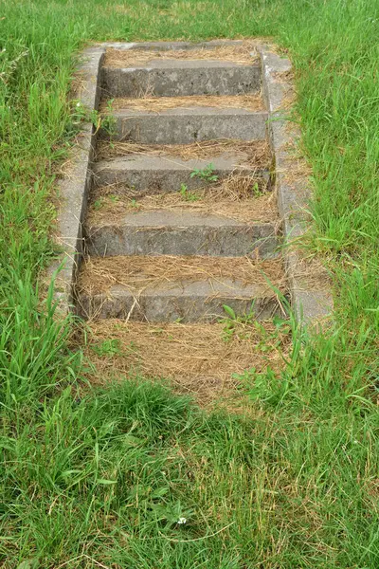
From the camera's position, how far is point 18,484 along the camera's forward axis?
287cm

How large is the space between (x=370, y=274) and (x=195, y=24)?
3867 mm

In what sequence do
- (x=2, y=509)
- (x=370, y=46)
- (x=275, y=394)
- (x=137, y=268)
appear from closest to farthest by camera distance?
(x=2, y=509), (x=275, y=394), (x=137, y=268), (x=370, y=46)

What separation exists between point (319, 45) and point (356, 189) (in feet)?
5.39

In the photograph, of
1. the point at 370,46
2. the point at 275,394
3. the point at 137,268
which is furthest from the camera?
the point at 370,46

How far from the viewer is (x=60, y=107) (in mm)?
4875

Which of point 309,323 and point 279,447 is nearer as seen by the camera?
point 279,447

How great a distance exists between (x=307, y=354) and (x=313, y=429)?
0.38 meters

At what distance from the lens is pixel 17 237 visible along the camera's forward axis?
4.04 metres

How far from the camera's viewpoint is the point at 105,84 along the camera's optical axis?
5.73 meters

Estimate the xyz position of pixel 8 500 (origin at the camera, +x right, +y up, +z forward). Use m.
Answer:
(-0.72, -0.86, 2.84)

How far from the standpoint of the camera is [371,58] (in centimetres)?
505

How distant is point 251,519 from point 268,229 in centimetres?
217

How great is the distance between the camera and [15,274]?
3.76m

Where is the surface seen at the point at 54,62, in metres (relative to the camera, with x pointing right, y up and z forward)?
(-1.01, 1.66, 5.35)

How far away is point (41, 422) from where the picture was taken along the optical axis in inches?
125

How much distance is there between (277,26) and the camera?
627 cm

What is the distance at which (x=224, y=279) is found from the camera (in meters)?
4.30

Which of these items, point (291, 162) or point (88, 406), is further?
point (291, 162)

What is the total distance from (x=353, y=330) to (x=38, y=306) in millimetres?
1616

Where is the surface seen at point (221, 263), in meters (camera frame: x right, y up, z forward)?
(0.20, 0.13, 4.46)

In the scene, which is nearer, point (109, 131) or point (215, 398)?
point (215, 398)

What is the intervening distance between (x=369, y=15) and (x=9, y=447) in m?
4.37
